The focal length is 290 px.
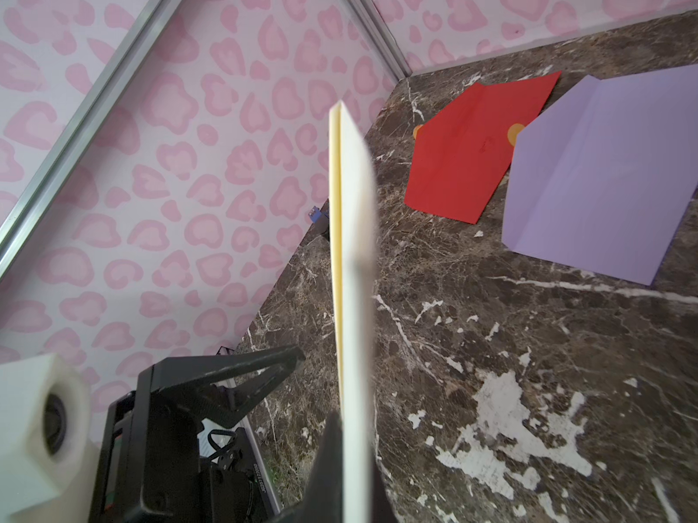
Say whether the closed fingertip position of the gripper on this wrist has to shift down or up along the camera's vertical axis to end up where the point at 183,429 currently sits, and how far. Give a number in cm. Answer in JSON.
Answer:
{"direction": "down", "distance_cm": 3.0}

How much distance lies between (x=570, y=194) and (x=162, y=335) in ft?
2.356

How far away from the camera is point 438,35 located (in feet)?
1.837

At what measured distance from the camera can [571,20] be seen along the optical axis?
1.381 ft

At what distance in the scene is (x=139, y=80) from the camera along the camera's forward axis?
0.463 m

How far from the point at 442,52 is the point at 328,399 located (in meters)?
0.628

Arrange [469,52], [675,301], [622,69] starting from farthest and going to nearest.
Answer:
1. [469,52]
2. [622,69]
3. [675,301]

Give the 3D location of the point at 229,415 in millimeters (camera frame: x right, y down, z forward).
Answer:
(-72, 86, 174)

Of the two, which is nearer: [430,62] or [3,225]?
[3,225]

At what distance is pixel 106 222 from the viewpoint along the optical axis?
495 millimetres

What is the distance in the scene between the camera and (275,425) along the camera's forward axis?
1.494ft

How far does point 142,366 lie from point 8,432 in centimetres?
65.7

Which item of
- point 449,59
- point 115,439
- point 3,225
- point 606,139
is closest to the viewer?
point 115,439

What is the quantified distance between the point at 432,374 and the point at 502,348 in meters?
0.079

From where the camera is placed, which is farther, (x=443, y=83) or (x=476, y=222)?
(x=443, y=83)

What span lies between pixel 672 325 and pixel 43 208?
0.729 meters

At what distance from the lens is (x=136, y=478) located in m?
0.118

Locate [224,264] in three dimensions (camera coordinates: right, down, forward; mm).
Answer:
(-269, 6, 626)

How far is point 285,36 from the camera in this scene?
55.4cm

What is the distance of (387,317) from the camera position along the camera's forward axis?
1.328ft

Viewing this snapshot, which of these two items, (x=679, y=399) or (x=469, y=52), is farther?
(x=469, y=52)

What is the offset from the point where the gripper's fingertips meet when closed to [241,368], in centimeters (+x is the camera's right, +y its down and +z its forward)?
(-5.5, 0.2, 5.8)

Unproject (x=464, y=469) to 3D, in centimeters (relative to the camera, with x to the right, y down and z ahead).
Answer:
(10.6, 17.9, 27.2)

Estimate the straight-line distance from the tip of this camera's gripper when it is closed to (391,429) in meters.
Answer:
0.273

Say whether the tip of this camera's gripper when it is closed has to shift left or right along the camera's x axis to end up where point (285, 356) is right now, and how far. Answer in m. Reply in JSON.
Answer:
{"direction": "left", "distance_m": 0.034}

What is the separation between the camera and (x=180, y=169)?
531mm

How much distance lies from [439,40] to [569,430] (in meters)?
0.615
